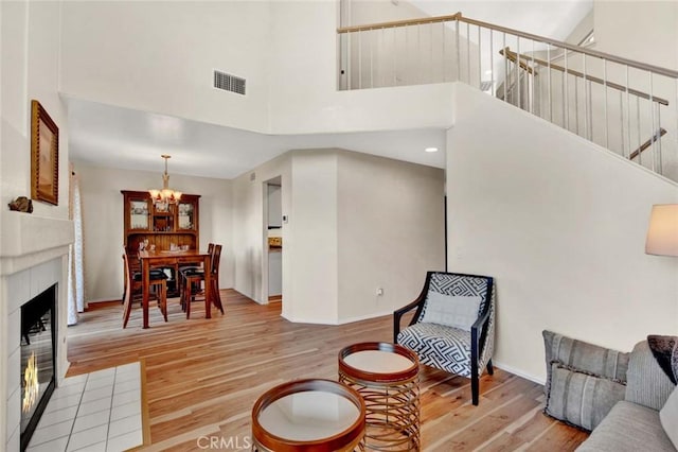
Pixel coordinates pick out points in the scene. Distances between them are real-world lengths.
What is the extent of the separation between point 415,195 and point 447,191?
6.06 feet

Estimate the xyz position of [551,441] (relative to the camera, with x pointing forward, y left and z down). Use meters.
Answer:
(1.84, -1.27, 1.29)

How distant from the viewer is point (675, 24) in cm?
301

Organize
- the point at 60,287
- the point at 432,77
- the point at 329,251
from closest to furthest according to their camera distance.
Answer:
1. the point at 60,287
2. the point at 329,251
3. the point at 432,77

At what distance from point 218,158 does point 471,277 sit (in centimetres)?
403

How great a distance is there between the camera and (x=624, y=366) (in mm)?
1876

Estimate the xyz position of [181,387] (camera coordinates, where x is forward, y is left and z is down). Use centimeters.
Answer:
(248, 126, 130)

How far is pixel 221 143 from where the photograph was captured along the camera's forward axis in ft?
13.3

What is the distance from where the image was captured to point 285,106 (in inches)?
141

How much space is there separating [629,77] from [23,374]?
584 cm

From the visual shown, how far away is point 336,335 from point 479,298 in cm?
176

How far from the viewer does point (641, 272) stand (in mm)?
2047

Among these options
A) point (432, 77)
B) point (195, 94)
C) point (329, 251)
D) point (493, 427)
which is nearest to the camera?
point (493, 427)

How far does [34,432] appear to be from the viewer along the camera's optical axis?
75.5 inches

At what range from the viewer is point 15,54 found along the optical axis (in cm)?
171

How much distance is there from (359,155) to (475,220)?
2.02 metres

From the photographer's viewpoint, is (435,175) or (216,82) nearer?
(216,82)

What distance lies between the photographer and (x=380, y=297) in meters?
4.61

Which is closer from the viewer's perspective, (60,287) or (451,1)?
(60,287)

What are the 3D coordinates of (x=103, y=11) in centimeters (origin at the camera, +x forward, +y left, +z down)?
(271, 207, -188)

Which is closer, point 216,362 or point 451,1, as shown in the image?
point 216,362

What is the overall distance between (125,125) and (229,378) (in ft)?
9.44

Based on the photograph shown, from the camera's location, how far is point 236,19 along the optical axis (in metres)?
3.42
